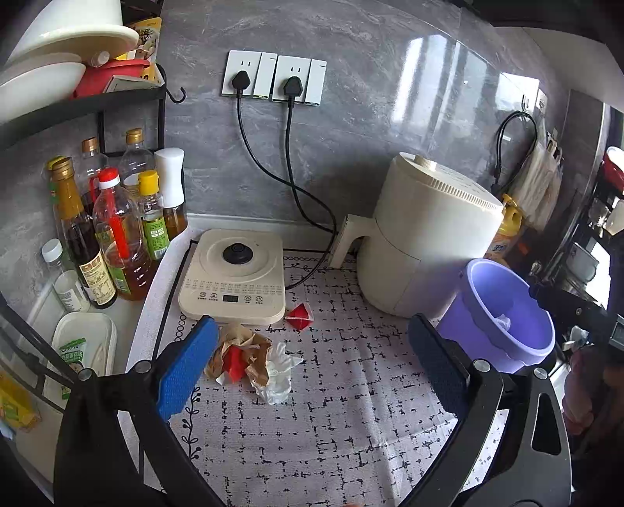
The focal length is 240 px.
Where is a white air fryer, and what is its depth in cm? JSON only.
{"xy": [425, 242], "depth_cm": 31.8}
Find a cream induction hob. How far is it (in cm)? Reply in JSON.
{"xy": [234, 277], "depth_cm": 38.6}
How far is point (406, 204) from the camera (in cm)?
32.0
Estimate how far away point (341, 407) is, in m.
0.27
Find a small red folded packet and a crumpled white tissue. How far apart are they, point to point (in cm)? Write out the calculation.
Small red folded packet: pixel (298, 315), depth: about 37.3 cm
Crumpled white tissue: pixel (278, 373), depth: about 28.1 cm
Difference in the image plane: about 6.0 cm
Depth difference = 37.3 - 28.1 = 9.2 cm
Straight-line distance = sqrt(difference in the image plane^2 + depth difference^2) = sqrt(6.0^2 + 9.2^2) = 11.0 cm
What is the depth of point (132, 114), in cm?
30.7
